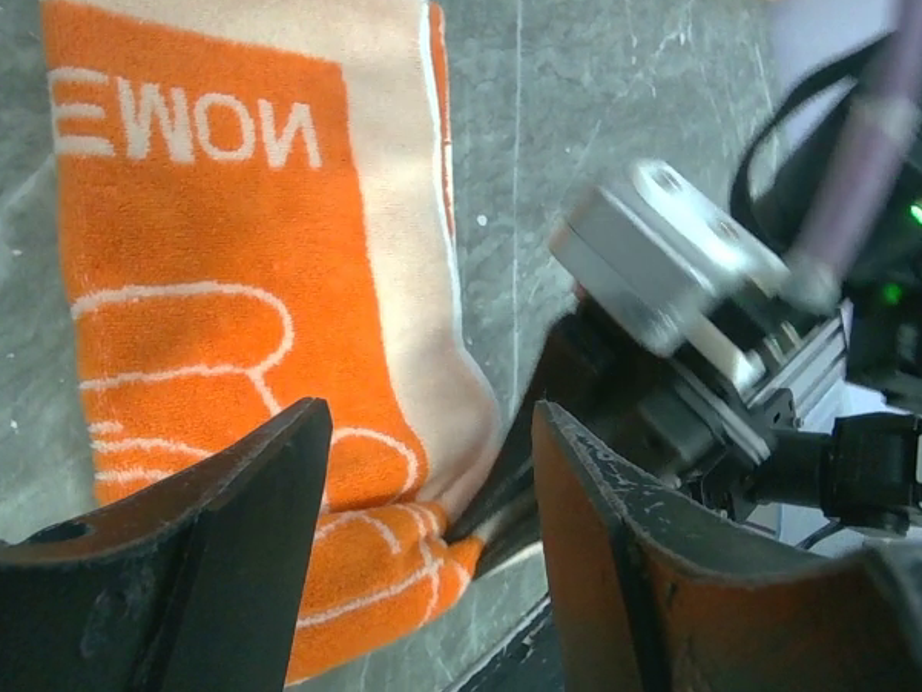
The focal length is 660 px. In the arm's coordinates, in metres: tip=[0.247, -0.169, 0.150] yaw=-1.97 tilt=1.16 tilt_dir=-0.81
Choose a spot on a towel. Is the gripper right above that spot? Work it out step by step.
Towel: at (252, 85)
Going straight down, the gripper lands at: (211, 403)
Offset right in the image ≈ 0.009 m
Offset up in the image ≈ 0.123 m
Image right, in the arm's axes = (cos(yaw), sin(yaw)) = (cos(-1.97), sin(-1.97)) = (-0.389, -0.921)
Image up, in the arm's axes = (-sin(yaw), cos(yaw)) = (0.921, -0.389)
Move = offset right · image right + offset up · image up = 0.009 · (-0.389, -0.921) + 0.123 · (0.921, -0.389) = (0.110, -0.056) m
Target = tip + move = (0.247, -0.169) + (0.110, -0.056) = (0.357, -0.225) m
Length of the move = √(0.110² + (-0.056)²) = 0.123 m
Lined up (within 0.02 m)? 0.123 ≥ 0.02, so no
